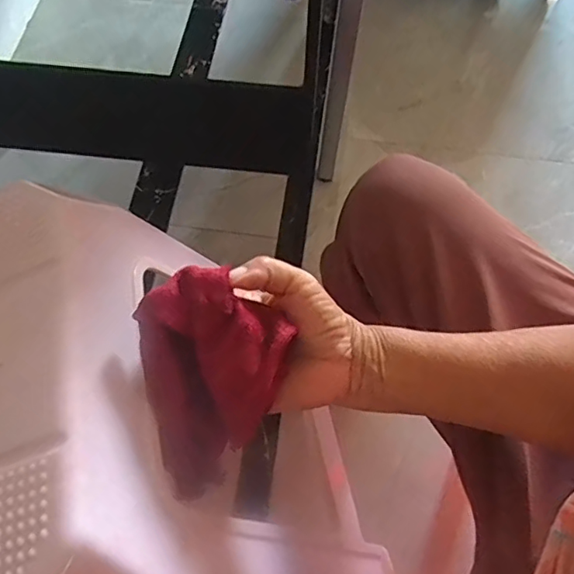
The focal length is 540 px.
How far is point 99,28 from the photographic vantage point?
1251mm

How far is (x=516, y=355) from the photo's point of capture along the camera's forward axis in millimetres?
326

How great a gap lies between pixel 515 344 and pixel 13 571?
0.961 feet

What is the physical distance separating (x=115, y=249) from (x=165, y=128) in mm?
377

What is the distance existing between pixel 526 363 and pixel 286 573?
0.775 feet

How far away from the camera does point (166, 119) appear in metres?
0.694

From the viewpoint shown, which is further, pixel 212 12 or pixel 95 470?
pixel 212 12

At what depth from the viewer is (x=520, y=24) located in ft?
4.148

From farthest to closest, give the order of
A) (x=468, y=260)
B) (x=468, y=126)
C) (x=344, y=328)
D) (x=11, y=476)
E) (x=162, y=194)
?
(x=468, y=126)
(x=162, y=194)
(x=468, y=260)
(x=344, y=328)
(x=11, y=476)

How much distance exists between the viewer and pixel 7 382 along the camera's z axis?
29.3 centimetres

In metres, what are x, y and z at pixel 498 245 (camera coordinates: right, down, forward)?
(0.167, -0.033, 0.428)

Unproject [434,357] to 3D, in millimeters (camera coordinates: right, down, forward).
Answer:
(92, 44, 336)

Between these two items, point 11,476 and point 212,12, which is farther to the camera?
point 212,12

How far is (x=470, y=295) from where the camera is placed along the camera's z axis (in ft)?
1.358

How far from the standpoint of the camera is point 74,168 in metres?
1.035

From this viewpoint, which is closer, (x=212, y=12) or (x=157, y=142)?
(x=157, y=142)

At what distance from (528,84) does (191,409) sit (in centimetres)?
103.5

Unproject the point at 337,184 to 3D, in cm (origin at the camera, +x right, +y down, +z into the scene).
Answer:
(9.5, -19.3, 101.6)

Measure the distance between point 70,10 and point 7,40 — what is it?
0.199 meters

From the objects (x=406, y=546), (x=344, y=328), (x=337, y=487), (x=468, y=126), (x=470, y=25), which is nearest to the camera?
(x=344, y=328)

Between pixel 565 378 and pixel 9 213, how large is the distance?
0.358 metres

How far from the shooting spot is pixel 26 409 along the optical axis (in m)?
0.281

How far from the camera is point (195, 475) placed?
348 mm
